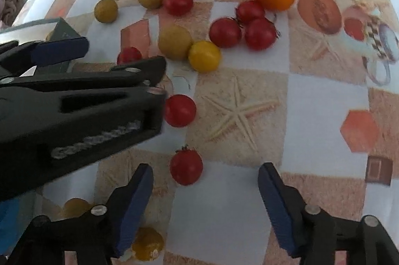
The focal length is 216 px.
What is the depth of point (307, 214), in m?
0.071
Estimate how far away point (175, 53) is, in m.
0.145
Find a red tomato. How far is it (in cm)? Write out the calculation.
Location: (186, 166)
Edges: (176, 182), (196, 151)
Size in the image = √((196 - 176)² + (182 - 151)²) = 37 px
Physical size ≈ 2.2 cm
Depth = focal length × physical size / size in the image = 216 × 2.2 / 37 = 12.8 cm
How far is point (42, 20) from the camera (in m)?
0.162
